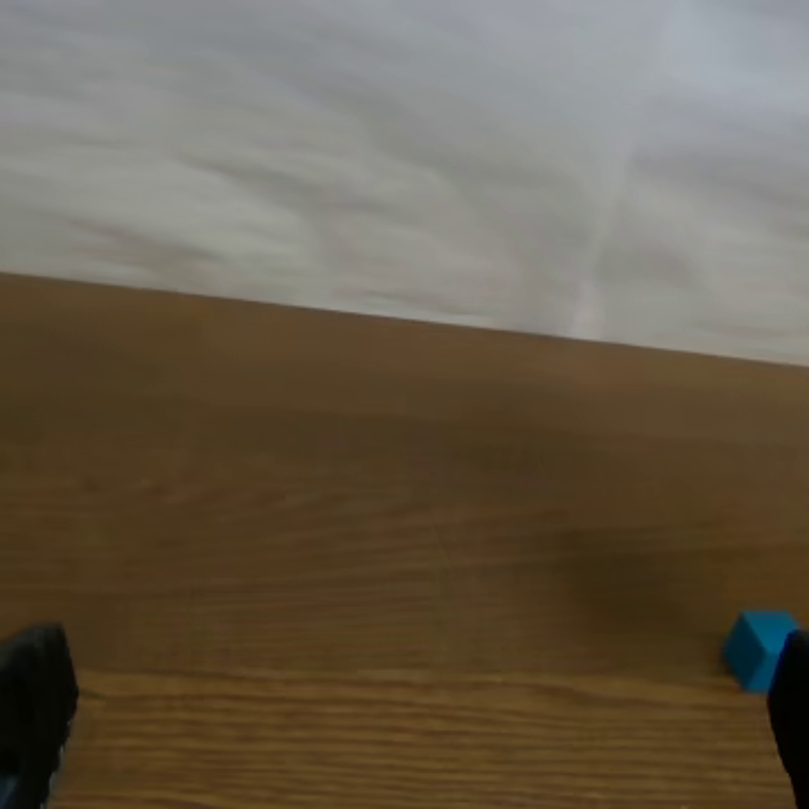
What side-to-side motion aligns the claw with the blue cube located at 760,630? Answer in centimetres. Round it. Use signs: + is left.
-15
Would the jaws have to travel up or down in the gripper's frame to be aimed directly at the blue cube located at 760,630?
down
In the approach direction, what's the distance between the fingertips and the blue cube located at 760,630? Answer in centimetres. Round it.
20
